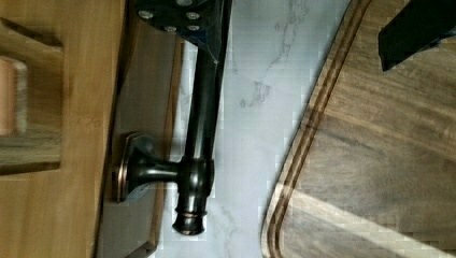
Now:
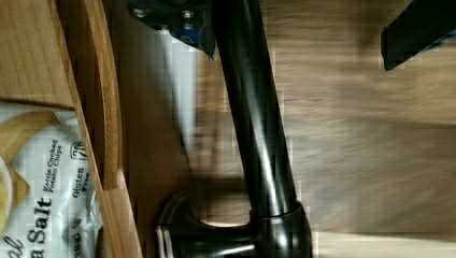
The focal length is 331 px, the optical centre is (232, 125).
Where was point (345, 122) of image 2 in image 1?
[413, 147]
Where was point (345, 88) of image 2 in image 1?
[419, 124]
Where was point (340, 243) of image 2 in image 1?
[383, 234]
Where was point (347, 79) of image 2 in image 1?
[422, 117]
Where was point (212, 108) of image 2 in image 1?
[319, 109]
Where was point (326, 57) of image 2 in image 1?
[411, 98]
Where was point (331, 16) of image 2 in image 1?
[423, 72]
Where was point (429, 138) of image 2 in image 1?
out of view
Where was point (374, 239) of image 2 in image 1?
[410, 238]
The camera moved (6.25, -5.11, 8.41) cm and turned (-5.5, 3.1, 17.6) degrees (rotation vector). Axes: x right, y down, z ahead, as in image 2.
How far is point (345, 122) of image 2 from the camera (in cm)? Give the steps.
Match in image 1: (413, 147)
Lens distortion: small
Without the rotation = (413, 147) rotated by (5.5, -3.1, -17.6) degrees = (385, 64)
Disparity in y = 64 - 122 = -58 px
Pixels from centre = 64 - 125 = -61 px
Depth = (focal length * move down - pixels from centre * move ahead) / disparity = (331 * (-5.11) - (-61) * 8.41) / (-58) = (-1691.41 - (-513.01)) / (-58) = -1178.4 / (-58) = 20.3 cm
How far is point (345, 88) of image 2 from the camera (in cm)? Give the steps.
Match in image 1: (419, 124)
Lens distortion: small
Without the rotation = (419, 124) rotated by (5.5, -3.1, -17.6) degrees = (385, 40)
Disparity in y = 40 - 88 = -48 px
Pixels from centre = 40 - 125 = -85 px
Depth = (focal length * move down - pixels from centre * move ahead) / disparity = (331 * (-5.11) - (-85) * 8.41) / (-48) = (-1691.41 - (-714.85)) / (-48) = -976.56 / (-48) = 20.3 cm
